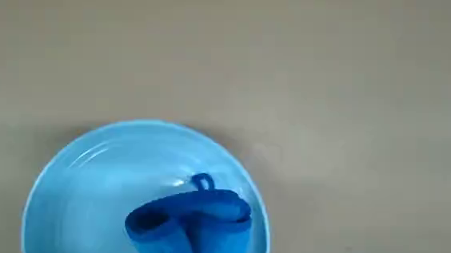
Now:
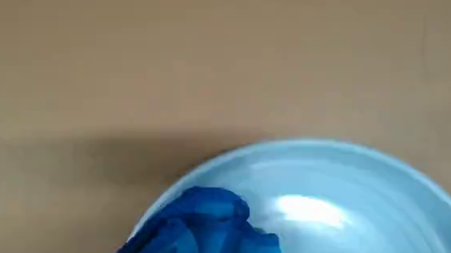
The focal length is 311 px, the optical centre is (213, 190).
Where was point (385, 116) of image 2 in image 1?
[219, 114]
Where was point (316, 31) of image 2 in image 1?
[177, 53]
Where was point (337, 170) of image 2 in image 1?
[180, 144]
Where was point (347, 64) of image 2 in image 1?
[196, 77]
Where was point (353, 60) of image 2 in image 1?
[201, 75]
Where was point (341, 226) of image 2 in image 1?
[183, 182]
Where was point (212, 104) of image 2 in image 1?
[107, 94]
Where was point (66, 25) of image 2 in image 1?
[7, 28]
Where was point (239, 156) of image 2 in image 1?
[114, 129]
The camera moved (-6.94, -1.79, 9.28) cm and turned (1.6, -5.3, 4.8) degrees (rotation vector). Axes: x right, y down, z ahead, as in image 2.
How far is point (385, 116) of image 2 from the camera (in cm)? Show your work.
Match in image 1: (219, 114)
Lens distortion: small
With the camera's turn undone = (219, 114) rotated by (-1.6, 5.3, -4.8) degrees = (242, 121)
Shift in x = 242 - 385 = -143 px
Pixels from centre = 242 - 213 = 29 px
Depth = (focal length · move right - pixels from centre · move ahead) / shift = (311 · (-6.94) - 29 · 9.28) / (-143) = (-2158.34 - 269.12) / (-143) = -2427.46 / (-143) = 17.0 cm
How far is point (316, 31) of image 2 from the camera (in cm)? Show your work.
Match in image 1: (177, 53)
Lens distortion: small
With the camera's turn undone = (177, 53) rotated by (-1.6, 5.3, -4.8) degrees = (195, 66)
Shift in x = 195 - 316 = -121 px
Pixels from centre = 195 - 213 = -18 px
Depth = (focal length · move right - pixels from centre · move ahead) / shift = (311 · (-6.94) - (-18) · 9.28) / (-121) = (-2158.34 - (-167.04)) / (-121) = -1991.3 / (-121) = 16.5 cm
